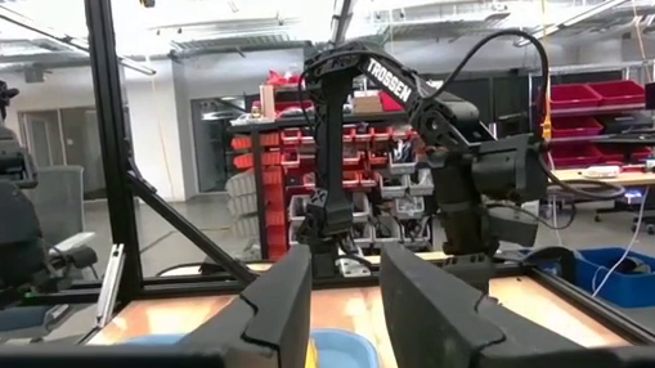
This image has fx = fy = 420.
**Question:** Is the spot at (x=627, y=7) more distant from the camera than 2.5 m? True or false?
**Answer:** True

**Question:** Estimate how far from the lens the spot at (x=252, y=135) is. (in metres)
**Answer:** Approximately 2.69 m

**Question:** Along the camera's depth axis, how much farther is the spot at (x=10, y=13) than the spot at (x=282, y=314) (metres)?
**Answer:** Approximately 3.74 m

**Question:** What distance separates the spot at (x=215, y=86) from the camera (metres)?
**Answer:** Approximately 5.28 m

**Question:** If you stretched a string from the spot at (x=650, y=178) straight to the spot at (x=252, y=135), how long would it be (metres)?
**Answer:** Approximately 2.25 m

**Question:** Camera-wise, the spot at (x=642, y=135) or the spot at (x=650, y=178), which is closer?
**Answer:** The spot at (x=650, y=178)

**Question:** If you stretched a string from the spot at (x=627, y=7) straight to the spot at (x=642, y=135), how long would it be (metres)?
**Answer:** Approximately 2.01 m

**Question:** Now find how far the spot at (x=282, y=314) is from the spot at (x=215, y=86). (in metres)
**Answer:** Approximately 5.56 m

